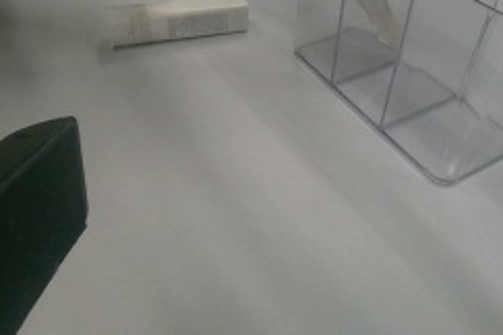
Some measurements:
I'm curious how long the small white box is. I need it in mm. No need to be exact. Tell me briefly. around 87 mm
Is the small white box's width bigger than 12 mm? yes
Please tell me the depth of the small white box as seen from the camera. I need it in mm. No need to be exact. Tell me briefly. The camera is 279 mm from the small white box.
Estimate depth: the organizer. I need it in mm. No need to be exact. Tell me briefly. The depth is 153 mm.
